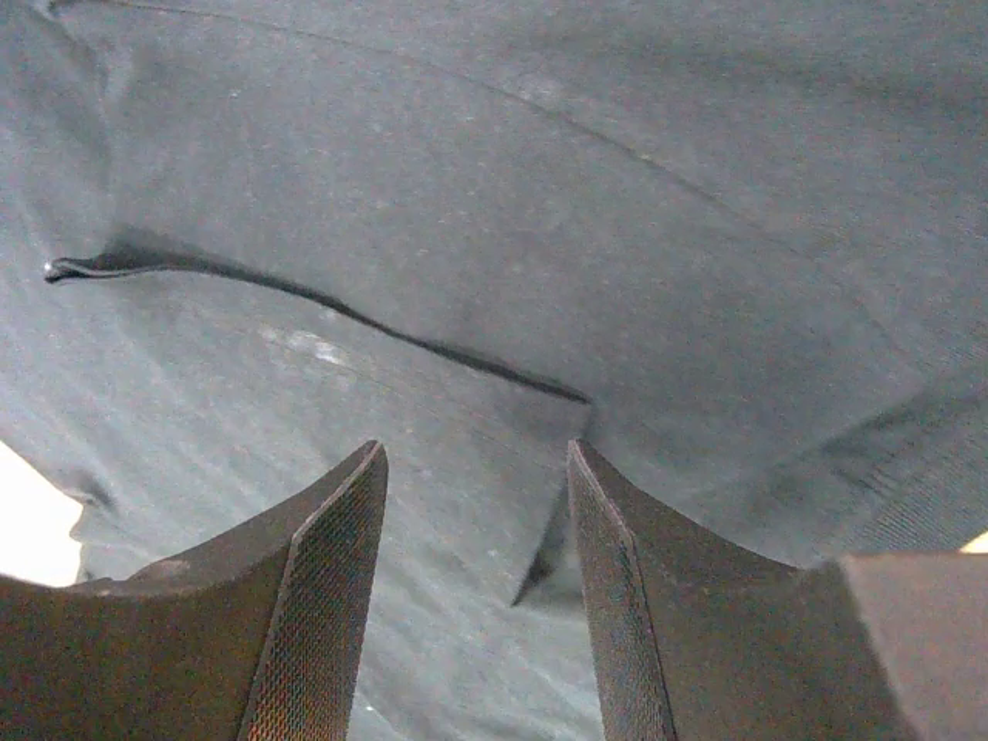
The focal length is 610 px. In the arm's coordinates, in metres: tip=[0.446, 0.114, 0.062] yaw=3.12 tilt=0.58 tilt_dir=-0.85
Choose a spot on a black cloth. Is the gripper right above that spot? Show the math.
Black cloth: at (701, 216)
Where the gripper would land: (529, 389)
Offset right in the picture ≈ 0.042 m
Offset up in the picture ≈ 0.053 m
Picture right, in the arm's axes = (cos(yaw), sin(yaw)) = (cos(3.12), sin(3.12)) = (-1.000, 0.022)
Picture up, in the arm's axes = (-sin(yaw), cos(yaw)) = (-0.022, -1.000)
Move = offset right * picture right + offset up * picture up = 0.042 * (-1.000, 0.022) + 0.053 * (-0.022, -1.000) = (-0.043, -0.052) m
Target = tip + move = (0.446, 0.114) + (-0.043, -0.052) = (0.403, 0.062) m
Length of the move = sqrt((-0.043)^2 + (-0.052)^2) = 0.067 m
Lined up (within 0.02 m)? 0.067 >= 0.02, so no
